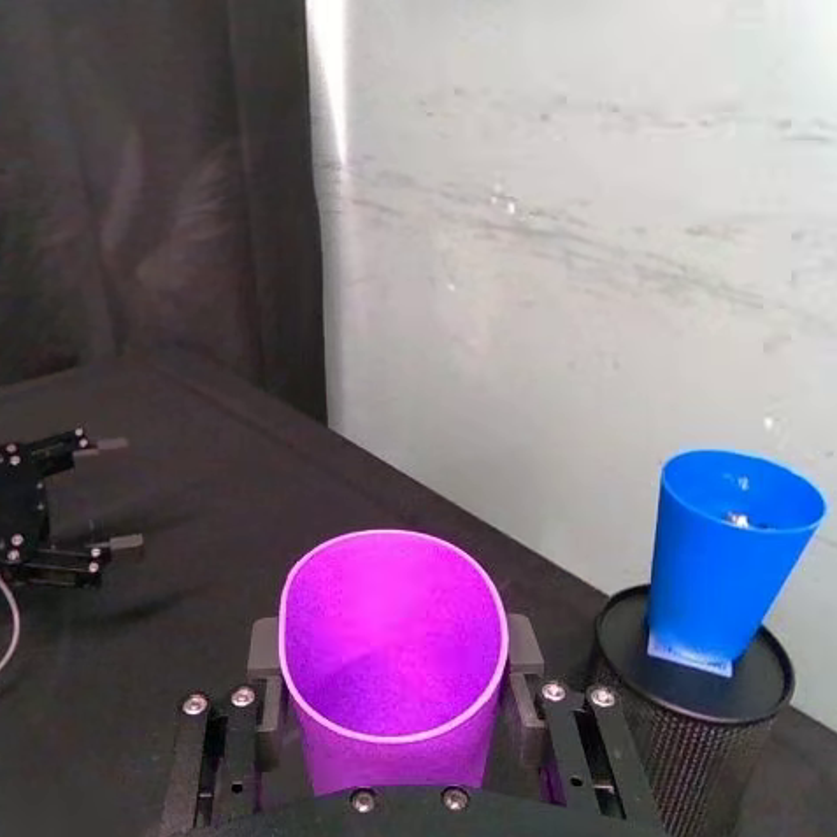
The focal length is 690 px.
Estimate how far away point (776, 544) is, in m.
0.27
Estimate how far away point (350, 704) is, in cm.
17.5
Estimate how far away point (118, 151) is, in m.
0.80
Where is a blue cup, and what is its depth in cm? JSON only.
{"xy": [715, 571], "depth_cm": 28.3}
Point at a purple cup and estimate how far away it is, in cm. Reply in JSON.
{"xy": [395, 636], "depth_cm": 17.2}
